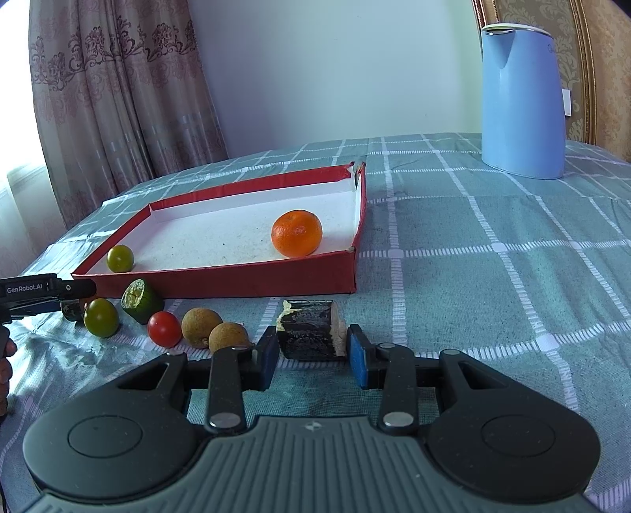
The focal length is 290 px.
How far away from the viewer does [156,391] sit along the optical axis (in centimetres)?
6.3

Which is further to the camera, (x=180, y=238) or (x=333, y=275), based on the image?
(x=180, y=238)

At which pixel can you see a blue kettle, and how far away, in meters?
(521,99), 0.282 meters

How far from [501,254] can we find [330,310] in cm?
16.4

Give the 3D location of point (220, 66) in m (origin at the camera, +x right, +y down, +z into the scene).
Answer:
(-0.442, -0.938, 1.128)

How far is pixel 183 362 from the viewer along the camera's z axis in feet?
0.270

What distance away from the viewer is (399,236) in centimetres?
25.4

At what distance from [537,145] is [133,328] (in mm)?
527

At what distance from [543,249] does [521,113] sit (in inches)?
9.40

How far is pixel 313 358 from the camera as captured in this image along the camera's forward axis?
5.53 inches

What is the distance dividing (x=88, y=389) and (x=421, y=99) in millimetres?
1163

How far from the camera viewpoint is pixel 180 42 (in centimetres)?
102.1

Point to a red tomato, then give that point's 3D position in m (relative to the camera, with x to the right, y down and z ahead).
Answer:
(165, 328), at (-0.103, 0.046, 0.184)

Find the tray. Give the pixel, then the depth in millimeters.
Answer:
(237,282), 210 millimeters

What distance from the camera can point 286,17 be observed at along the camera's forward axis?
0.884 m

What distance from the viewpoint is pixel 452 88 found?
2.701 ft

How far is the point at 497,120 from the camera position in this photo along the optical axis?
1.097 feet

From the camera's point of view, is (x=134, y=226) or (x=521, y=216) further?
(x=134, y=226)

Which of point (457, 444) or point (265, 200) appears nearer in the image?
point (457, 444)

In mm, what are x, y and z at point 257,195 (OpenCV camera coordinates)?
(-72, -89, 371)

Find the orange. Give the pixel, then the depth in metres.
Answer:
(297, 233), 0.240 metres

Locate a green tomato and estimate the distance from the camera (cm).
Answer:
(101, 318), 20.0 cm
